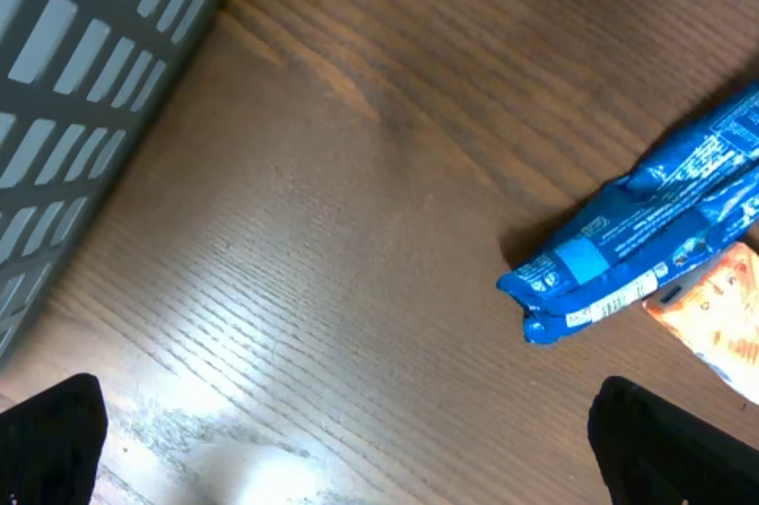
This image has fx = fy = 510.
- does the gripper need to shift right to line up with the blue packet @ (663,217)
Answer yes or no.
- Yes
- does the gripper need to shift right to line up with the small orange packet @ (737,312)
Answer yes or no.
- Yes
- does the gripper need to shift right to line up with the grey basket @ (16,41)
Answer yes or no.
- No
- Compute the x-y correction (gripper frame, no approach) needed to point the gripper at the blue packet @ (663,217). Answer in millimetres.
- Right by 161 mm, down by 37 mm
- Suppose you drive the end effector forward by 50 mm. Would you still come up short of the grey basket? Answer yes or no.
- Yes
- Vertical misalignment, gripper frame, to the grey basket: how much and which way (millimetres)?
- Up by 57 mm
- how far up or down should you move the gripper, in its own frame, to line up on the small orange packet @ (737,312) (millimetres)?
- Down by 78 mm
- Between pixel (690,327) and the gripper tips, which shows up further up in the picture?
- Pixel (690,327)
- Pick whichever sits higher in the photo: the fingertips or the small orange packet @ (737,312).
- The small orange packet @ (737,312)
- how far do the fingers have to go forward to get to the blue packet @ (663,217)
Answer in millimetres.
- ~160 mm
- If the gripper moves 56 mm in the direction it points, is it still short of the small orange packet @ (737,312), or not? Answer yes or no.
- Yes
